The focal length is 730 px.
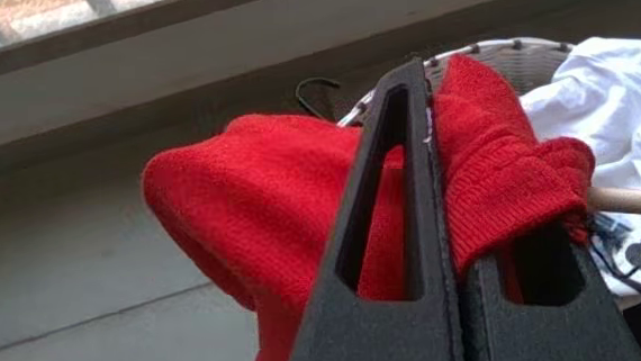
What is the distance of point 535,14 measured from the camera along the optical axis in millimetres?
1035

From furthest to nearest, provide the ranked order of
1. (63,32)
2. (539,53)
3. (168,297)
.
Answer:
(168,297), (63,32), (539,53)

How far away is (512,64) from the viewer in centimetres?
67.4

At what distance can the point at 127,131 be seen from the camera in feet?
3.454

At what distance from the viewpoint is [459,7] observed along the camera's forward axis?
974 mm

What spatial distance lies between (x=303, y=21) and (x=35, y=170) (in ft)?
1.481

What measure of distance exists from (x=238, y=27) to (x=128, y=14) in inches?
5.40

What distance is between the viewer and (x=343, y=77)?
1059mm

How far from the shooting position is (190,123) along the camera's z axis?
1.062m

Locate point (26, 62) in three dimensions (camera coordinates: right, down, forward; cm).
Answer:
(-33.1, -13.5, 83.9)

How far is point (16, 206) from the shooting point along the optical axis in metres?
1.056

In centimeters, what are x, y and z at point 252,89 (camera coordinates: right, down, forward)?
(-9.5, -13.0, 103.6)

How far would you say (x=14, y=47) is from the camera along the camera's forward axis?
819mm

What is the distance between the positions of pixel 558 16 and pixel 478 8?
141mm

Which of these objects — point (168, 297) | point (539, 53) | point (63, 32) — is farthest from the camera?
point (168, 297)

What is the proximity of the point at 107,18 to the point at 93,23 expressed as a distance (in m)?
0.016

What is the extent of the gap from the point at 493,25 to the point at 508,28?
0.030 metres

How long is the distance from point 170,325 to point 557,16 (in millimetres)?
690

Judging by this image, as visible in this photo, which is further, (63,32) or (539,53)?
(63,32)

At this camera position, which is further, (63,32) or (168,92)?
(168,92)

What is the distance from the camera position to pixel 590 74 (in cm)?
60.9

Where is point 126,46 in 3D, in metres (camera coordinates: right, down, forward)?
(-0.228, -0.160, 0.870)
